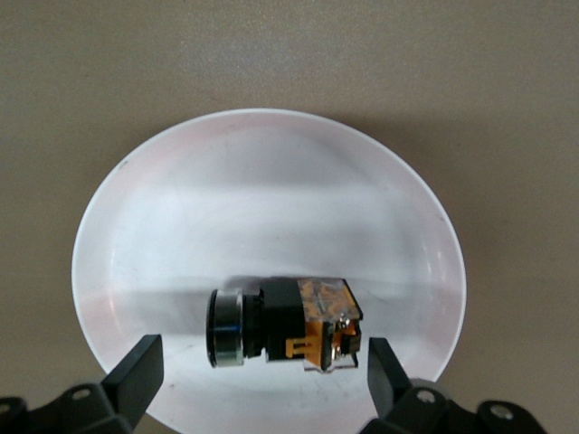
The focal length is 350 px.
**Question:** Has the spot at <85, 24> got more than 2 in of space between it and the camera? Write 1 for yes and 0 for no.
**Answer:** 1

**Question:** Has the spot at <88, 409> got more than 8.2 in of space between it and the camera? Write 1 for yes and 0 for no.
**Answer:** 0

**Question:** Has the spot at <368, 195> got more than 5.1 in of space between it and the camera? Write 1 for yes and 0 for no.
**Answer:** 1

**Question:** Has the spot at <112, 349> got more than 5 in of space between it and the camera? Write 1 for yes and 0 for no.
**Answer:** 1

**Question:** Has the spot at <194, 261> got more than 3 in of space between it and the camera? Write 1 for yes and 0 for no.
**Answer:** 1

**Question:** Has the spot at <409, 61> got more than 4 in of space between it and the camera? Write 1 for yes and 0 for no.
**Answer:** 1

